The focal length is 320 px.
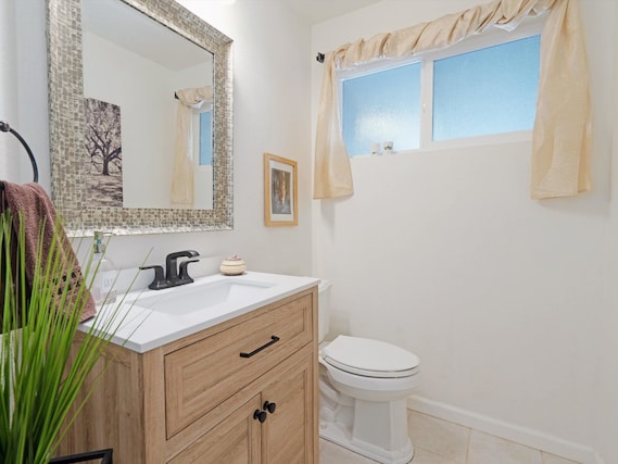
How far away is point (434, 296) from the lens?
6.28 ft

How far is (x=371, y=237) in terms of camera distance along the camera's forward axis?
208cm

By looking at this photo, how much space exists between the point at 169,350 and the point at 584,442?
2.05 metres

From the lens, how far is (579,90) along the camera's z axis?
1489 millimetres

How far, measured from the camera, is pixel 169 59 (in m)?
1.25

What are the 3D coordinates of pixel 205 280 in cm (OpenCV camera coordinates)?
(-43, 20, 129)

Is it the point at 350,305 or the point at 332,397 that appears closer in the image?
the point at 332,397

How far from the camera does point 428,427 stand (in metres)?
1.83

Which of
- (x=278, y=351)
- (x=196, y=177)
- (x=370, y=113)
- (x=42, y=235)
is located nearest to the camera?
(x=42, y=235)

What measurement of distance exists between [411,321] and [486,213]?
2.53ft

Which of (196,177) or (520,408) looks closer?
(196,177)

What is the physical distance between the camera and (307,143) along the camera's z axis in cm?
222

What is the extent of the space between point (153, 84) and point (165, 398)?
1093 millimetres

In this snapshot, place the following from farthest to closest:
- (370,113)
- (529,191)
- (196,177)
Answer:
(370,113), (529,191), (196,177)

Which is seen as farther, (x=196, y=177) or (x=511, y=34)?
(x=511, y=34)

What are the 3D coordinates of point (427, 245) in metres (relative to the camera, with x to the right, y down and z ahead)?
(0.71, 0.08, 1.92)

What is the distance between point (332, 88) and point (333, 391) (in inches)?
73.9

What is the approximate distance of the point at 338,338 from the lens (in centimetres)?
187

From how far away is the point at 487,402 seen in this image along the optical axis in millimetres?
1800

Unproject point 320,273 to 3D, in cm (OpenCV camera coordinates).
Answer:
(8, 30, 228)

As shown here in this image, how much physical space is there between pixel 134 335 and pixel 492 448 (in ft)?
6.22

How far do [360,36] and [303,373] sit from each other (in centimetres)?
204

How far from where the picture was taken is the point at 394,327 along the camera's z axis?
2035mm
